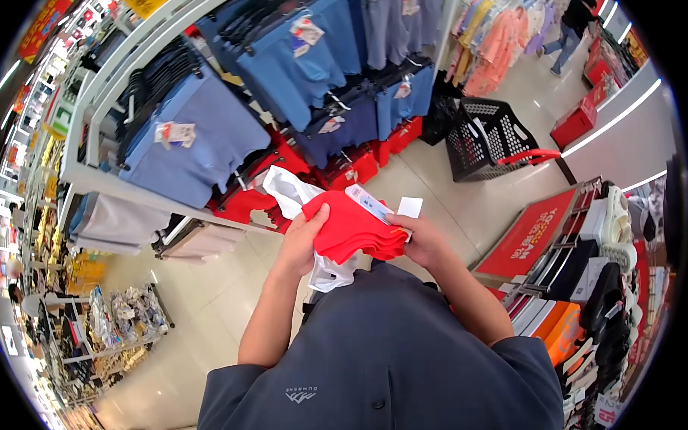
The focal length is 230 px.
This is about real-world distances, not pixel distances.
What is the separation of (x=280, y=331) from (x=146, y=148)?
1.471 feet

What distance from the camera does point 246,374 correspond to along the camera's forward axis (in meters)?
0.277

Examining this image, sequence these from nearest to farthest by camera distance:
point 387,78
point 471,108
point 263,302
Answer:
point 263,302 → point 387,78 → point 471,108

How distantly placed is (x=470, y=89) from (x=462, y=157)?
41.0 cm

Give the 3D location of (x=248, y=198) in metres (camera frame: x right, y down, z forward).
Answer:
(-0.373, -0.066, 0.852)

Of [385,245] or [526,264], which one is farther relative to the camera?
[526,264]

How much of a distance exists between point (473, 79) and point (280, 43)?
3.571 ft

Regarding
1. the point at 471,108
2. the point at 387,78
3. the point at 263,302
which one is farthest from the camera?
the point at 471,108

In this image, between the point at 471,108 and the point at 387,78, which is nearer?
the point at 387,78

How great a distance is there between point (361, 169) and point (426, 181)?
0.595 m

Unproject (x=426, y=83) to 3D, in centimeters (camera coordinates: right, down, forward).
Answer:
(34.4, -53.0, 78.6)

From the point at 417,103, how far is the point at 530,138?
0.687 metres

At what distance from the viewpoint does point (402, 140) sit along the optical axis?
1.228 meters

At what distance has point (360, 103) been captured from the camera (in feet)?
2.329

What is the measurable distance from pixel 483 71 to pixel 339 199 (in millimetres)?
1103

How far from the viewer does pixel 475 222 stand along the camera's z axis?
1.420 m

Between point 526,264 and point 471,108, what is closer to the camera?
point 526,264

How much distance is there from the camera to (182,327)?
1409 millimetres

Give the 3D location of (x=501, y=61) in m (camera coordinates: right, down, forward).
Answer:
(0.815, -0.765, 0.759)

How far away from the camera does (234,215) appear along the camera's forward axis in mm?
766

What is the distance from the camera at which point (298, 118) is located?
1.982 ft

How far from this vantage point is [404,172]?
1.502 m

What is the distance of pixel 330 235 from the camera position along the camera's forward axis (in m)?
0.352
